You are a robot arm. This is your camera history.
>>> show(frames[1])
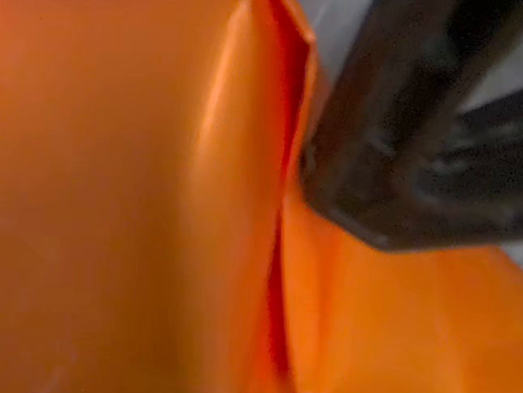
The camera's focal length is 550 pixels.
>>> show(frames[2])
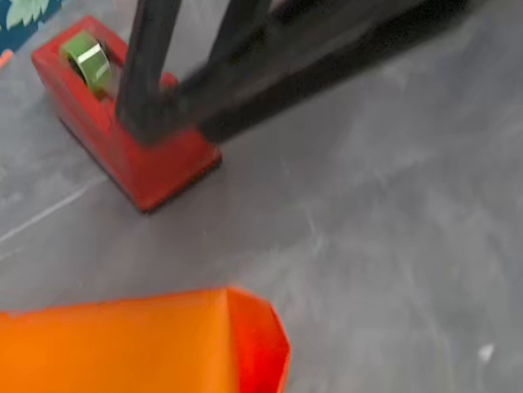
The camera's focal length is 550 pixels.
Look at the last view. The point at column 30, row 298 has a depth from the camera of 31.2 cm.
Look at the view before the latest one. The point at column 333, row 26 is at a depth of 13.8 cm.
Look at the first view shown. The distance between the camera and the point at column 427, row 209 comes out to 7.9 cm.
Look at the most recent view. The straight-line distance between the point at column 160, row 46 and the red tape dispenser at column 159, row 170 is 19.9 cm.
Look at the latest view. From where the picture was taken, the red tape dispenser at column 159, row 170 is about 32.7 cm away.
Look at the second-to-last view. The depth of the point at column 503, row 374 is 11.3 cm.
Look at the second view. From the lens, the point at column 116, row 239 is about 33.1 cm away.
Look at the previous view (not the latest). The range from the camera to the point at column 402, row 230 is 8.4 cm.
